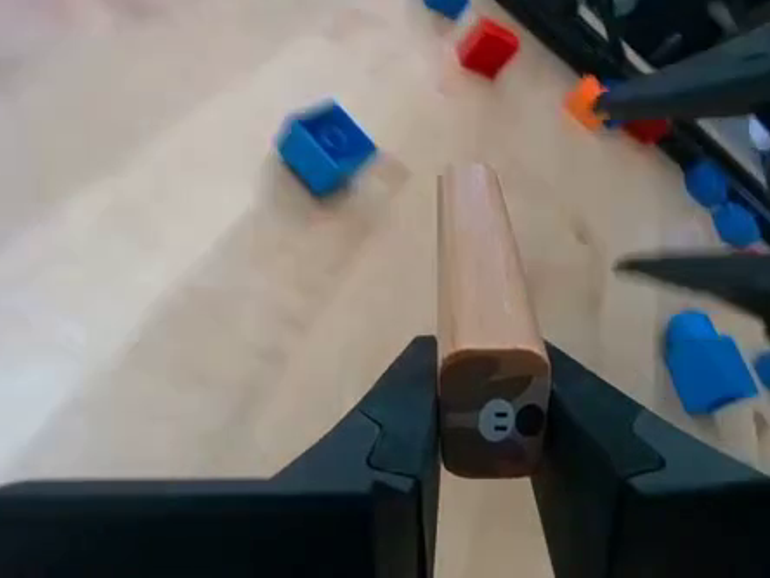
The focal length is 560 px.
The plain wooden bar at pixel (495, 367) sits 83 mm from the camera.
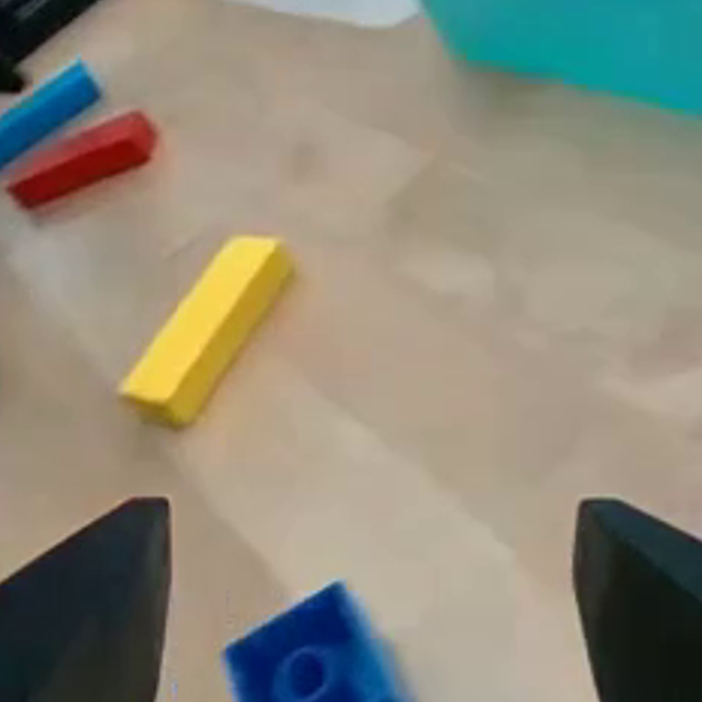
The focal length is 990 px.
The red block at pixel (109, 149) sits 445 mm from the camera.
